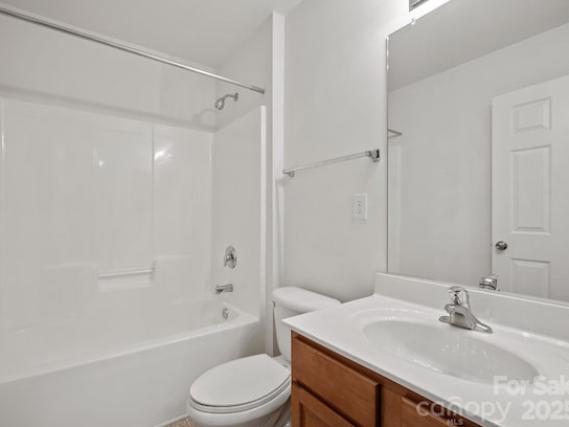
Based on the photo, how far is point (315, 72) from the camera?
167 centimetres

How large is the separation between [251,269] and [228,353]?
525mm

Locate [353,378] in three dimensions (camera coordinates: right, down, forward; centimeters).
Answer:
(18, 43, 77)

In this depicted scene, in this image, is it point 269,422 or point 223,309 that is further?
point 223,309

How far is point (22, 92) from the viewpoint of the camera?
1.78m

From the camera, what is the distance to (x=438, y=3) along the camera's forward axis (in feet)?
3.87

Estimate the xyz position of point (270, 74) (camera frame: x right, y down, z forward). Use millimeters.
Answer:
(-97, -905, 1889)

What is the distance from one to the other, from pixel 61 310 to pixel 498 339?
232 cm

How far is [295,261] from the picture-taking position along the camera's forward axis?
181 cm

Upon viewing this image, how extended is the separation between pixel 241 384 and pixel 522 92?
58.8 inches

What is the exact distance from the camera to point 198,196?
2438 millimetres

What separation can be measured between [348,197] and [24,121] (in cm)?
206

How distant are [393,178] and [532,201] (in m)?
0.48

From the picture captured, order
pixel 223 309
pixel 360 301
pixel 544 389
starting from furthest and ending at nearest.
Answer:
pixel 223 309 → pixel 360 301 → pixel 544 389

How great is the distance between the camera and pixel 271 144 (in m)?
1.87

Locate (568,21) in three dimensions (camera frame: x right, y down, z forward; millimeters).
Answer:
(822, -558, 897)

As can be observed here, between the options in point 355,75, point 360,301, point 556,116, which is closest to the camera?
point 556,116

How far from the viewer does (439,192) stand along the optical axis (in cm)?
117

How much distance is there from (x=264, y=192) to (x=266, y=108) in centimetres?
55

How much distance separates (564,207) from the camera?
2.89ft

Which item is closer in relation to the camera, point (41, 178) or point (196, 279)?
point (41, 178)

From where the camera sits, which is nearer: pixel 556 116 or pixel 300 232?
pixel 556 116

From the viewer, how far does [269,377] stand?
1.30 metres
